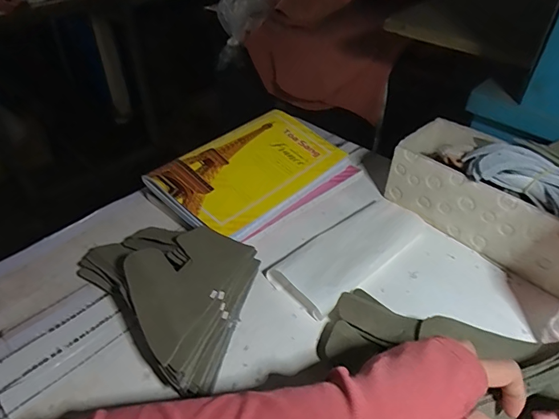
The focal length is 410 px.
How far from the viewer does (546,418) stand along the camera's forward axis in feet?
1.040

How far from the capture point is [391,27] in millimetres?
678

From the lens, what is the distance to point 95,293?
460 mm

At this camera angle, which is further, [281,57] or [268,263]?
[281,57]

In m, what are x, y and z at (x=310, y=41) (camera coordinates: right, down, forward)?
(0.077, -0.413, 1.017)

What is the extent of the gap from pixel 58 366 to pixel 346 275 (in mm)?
310

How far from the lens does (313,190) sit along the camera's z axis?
1.869 ft

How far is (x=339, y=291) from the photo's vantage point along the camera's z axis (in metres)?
0.453

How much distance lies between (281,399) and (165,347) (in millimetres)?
135

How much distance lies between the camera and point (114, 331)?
1.385ft

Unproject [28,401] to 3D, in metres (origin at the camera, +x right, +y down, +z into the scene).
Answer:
(-0.226, 0.173, 0.365)

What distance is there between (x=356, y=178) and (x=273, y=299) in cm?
23.8

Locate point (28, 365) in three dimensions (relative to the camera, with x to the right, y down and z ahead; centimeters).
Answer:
(-24.2, 15.1, 39.1)

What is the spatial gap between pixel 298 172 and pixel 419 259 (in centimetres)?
19.5

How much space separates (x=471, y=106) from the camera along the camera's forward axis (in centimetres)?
55.9

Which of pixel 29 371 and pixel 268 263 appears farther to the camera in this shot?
pixel 268 263

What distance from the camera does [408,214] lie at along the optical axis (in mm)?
553

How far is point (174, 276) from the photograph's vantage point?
41.8cm

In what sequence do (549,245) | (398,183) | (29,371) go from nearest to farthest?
(29,371) → (549,245) → (398,183)

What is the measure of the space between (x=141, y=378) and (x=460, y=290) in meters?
0.361

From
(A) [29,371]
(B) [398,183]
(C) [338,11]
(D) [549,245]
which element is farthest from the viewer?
(C) [338,11]
